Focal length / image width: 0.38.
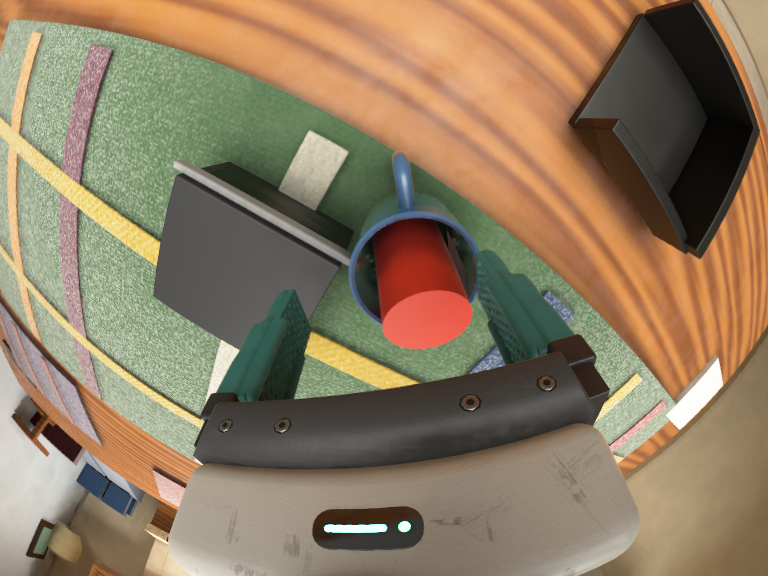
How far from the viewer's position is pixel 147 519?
1.900 meters

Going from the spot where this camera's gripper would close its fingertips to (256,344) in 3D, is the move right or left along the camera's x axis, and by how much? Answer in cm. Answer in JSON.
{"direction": "left", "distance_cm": 5.4}

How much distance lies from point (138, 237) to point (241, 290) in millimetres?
200

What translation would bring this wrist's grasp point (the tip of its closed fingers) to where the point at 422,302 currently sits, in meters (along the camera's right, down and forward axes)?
(0.020, 0.005, 0.011)

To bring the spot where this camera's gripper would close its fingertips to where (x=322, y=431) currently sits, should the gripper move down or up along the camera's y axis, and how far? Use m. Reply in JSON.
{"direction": "down", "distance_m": 0.029}

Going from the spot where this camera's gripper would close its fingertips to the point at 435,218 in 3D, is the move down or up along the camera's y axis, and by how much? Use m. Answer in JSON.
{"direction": "up", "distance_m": 0.045}

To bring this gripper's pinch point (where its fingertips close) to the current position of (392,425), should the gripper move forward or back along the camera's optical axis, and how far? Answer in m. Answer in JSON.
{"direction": "back", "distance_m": 0.097}

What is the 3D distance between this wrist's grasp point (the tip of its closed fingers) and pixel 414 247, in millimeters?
47

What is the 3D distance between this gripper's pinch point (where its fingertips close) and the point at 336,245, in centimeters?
6.8

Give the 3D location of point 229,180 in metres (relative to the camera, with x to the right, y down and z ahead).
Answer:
(-0.119, -0.083, 0.196)

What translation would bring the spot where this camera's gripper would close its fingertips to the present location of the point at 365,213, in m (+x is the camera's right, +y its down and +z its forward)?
(-0.018, -0.069, 0.102)

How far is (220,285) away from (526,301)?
206 millimetres

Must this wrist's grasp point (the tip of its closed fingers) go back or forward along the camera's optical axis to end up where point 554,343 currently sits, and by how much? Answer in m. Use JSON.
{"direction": "back", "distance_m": 0.079}

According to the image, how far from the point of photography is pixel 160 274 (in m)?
0.199

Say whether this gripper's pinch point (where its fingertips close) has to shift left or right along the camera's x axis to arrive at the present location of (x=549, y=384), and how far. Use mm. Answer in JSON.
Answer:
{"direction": "right", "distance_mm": 34}

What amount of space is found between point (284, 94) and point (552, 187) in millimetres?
266

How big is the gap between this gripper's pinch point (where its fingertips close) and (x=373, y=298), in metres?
0.072

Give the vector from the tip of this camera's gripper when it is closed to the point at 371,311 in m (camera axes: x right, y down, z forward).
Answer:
(-0.011, 0.014, 0.055)

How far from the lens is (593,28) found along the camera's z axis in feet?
0.528

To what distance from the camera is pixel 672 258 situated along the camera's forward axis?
0.276m
